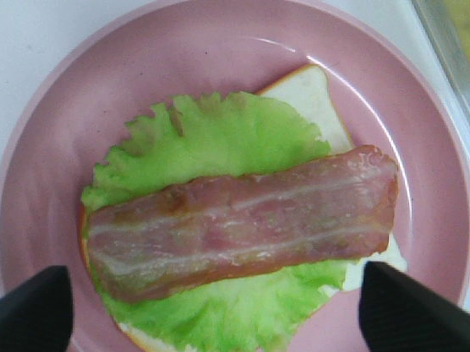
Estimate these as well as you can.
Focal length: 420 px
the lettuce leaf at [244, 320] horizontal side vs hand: Right
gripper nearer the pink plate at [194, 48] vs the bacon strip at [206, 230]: The bacon strip
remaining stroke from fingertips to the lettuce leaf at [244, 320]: 1.8 in
